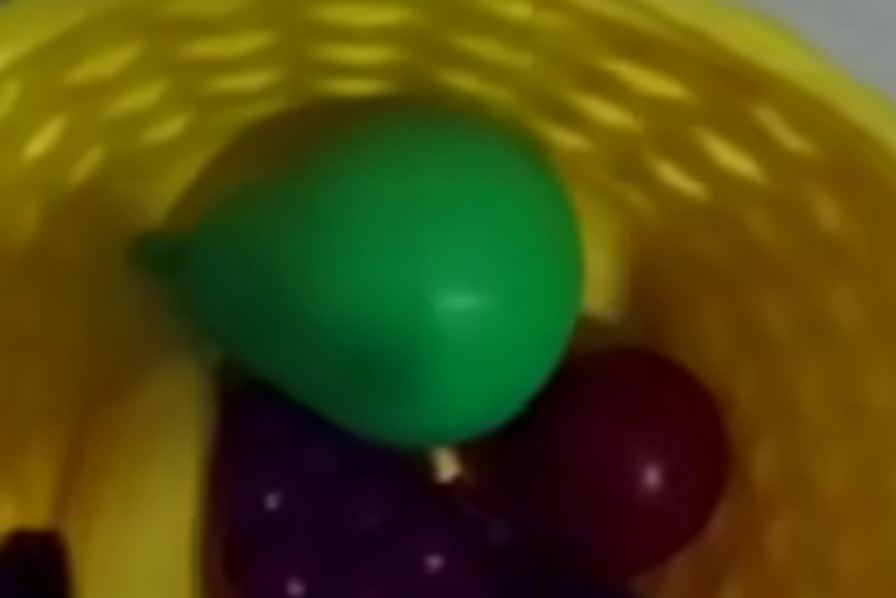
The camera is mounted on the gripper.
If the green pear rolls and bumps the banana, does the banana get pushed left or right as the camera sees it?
left
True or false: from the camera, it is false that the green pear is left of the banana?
true
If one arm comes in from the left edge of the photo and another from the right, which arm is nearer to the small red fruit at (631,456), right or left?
right
